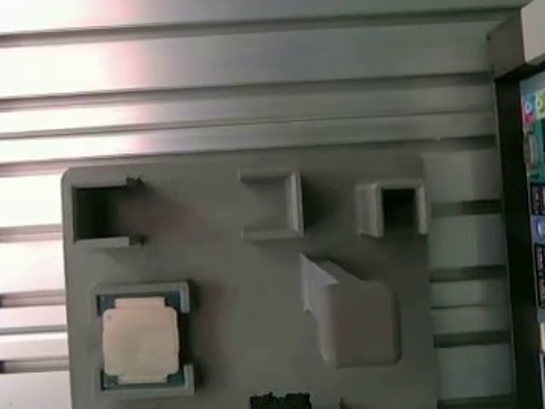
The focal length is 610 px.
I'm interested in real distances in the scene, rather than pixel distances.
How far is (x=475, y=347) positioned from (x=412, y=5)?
213 millimetres

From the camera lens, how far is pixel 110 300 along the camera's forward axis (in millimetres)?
347

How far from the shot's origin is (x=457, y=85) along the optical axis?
37.5cm

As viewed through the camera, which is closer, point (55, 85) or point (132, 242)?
point (132, 242)

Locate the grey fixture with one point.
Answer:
(243, 268)

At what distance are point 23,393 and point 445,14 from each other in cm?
34.8

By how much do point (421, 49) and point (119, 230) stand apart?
215 mm

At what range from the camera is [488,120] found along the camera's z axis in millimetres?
376

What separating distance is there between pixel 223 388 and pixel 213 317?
0.140 feet

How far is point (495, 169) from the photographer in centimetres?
37.6

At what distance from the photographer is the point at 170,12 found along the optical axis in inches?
14.36

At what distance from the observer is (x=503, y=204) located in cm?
35.9

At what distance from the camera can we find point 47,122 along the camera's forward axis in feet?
1.189

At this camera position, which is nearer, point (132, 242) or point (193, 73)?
point (132, 242)

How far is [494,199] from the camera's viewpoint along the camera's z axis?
14.82 inches

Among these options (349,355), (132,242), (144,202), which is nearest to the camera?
(349,355)

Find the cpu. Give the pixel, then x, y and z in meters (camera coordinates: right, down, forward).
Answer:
(141,341), at (-0.075, 0.078, 0.343)

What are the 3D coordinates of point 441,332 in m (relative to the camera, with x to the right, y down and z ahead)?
(0.102, 0.077, 0.375)

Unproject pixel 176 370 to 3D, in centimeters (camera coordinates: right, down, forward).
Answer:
(-5.5, 9.4, 34.5)
